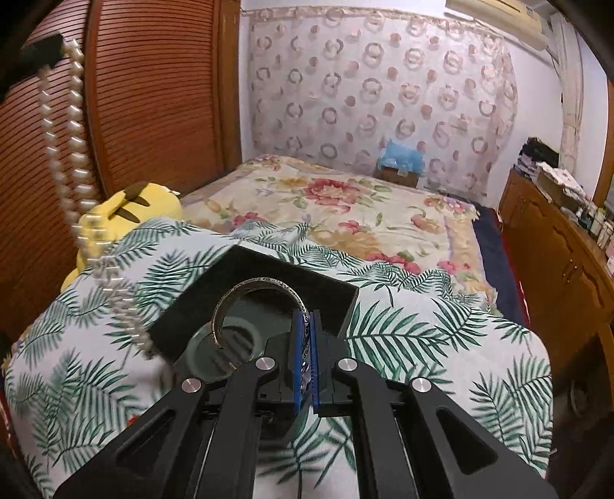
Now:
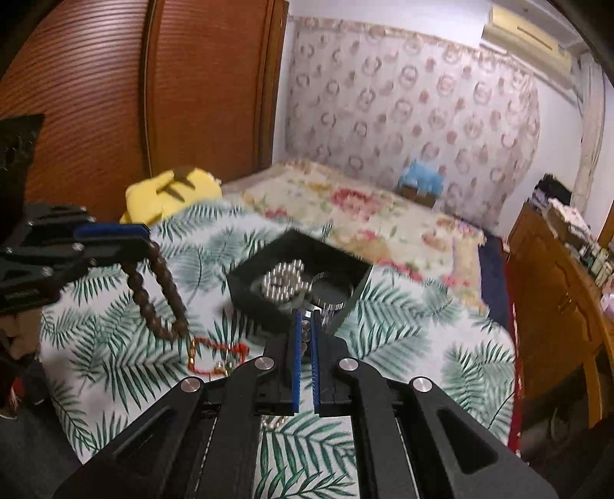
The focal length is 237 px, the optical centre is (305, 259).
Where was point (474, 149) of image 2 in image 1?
[452, 121]
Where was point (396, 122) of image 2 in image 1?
[366, 103]
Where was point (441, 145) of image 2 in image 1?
[417, 121]
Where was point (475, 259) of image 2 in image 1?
[471, 236]
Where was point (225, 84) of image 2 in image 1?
[176, 87]
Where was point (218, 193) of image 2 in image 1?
[177, 205]
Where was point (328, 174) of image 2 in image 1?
[300, 167]
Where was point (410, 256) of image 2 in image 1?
[401, 244]
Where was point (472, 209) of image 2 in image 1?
[458, 183]
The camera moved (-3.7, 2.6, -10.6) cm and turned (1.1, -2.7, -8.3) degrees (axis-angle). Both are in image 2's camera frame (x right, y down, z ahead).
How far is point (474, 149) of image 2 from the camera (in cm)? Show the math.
Match in image 1: (452, 121)
Lens distortion: too large to triangulate
Depth by eye ~ 140.7 cm
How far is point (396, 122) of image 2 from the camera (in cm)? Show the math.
Match in image 1: (366, 103)
Lens distortion: too large to triangulate
Depth by eye ~ 163.9 cm
